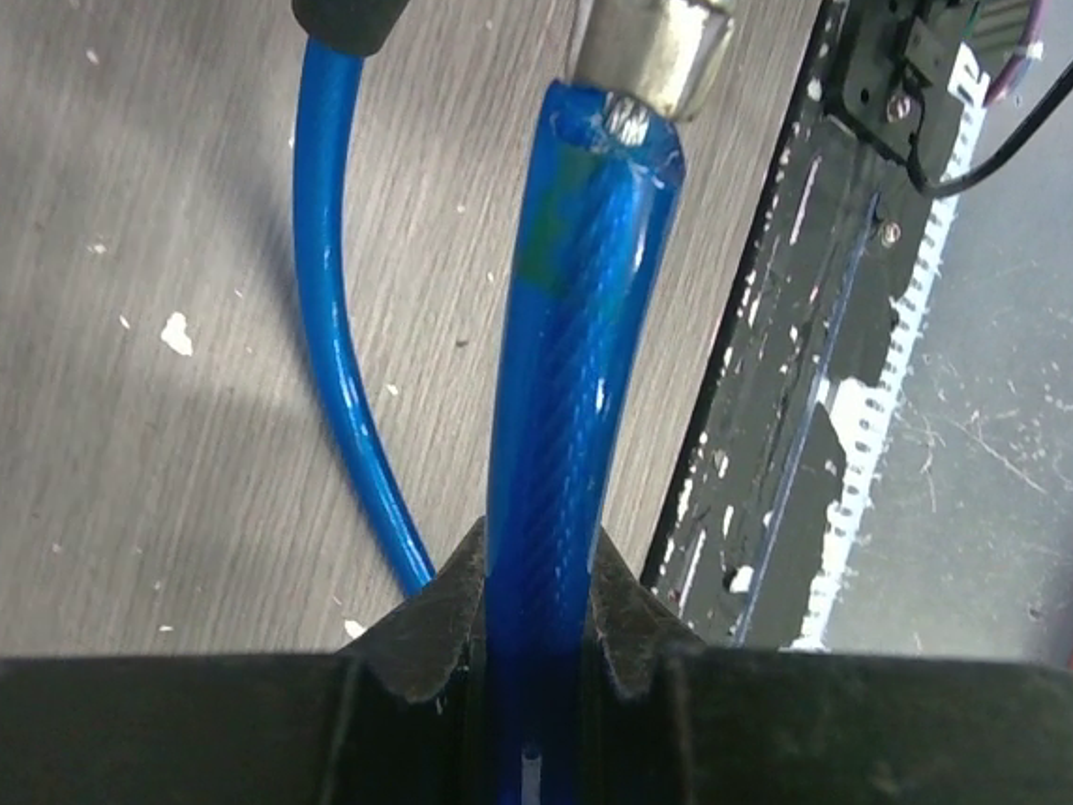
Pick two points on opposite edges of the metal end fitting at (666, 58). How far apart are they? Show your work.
Physical size ≈ 1.4 cm
Opposite edges: (569, 58), (723, 58)
Size in pixels = 723 − 569 = 154 px
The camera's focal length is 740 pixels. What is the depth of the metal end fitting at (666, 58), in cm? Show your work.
Distance = focal length × physical size / size in pixels = 740 × 1.4 / 154 = 6.7 cm
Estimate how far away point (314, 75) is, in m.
0.164
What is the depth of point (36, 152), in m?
0.172
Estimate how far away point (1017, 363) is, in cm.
44.2
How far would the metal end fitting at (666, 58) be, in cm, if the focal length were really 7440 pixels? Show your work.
Distance = focal length × physical size / size in pixels = 7440 × 1.4 / 154 = 67.6 cm
